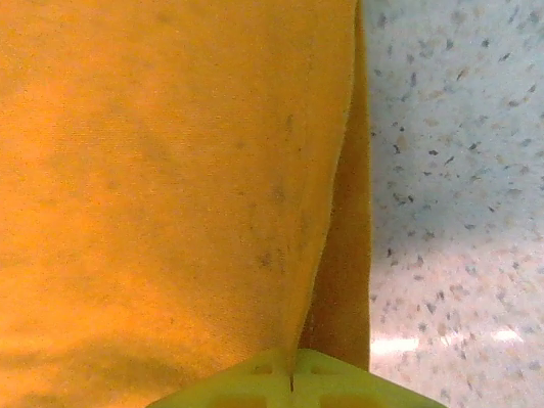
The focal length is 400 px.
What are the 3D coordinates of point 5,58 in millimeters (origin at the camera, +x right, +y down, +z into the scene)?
(-84, -46, 130)

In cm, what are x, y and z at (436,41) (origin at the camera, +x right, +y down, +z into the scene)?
(4.3, -4.3, 10.5)

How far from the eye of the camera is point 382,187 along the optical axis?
0.379ft

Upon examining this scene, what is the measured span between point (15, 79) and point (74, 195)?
0.132 feet

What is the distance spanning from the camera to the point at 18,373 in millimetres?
150

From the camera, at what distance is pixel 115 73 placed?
12.5 cm

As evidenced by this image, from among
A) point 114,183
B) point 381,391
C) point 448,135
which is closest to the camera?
point 381,391

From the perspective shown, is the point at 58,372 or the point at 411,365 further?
the point at 58,372

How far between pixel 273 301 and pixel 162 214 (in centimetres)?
4.5

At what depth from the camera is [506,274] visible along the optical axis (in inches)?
4.44

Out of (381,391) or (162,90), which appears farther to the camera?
(162,90)

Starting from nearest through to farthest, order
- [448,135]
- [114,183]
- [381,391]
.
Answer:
[381,391]
[448,135]
[114,183]

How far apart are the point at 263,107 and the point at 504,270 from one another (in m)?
0.085

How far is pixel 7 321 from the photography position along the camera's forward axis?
148 mm

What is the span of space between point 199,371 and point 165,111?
8.6cm

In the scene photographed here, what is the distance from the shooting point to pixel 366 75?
0.109m

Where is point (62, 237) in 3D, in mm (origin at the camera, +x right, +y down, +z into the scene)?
(-71, 12, 138)

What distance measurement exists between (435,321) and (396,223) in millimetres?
34

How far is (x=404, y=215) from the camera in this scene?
0.380ft

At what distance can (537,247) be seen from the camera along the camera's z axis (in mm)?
110

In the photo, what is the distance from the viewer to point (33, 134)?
5.27 inches

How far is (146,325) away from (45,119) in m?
0.075

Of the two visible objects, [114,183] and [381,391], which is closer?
[381,391]
